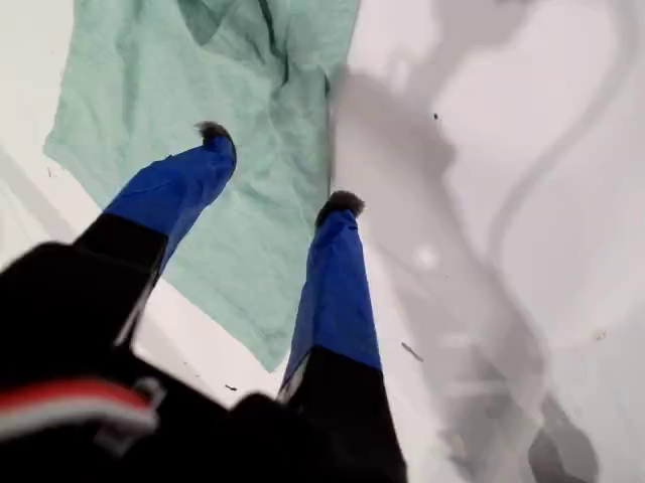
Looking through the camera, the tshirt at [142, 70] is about 14.2 inches away.
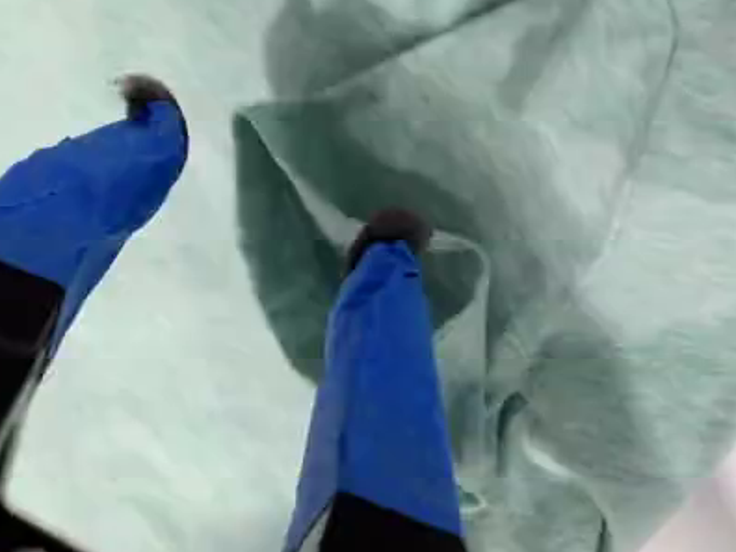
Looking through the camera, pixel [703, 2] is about 6.6 inches away.
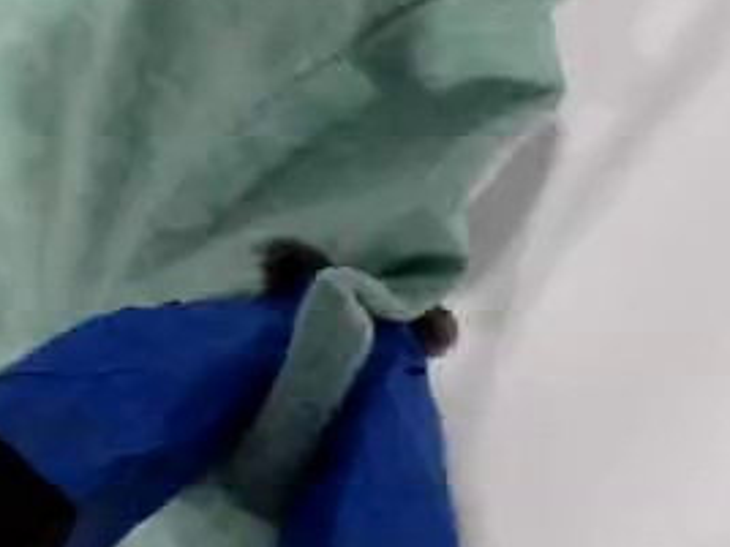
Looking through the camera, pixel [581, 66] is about 8.9 inches away.
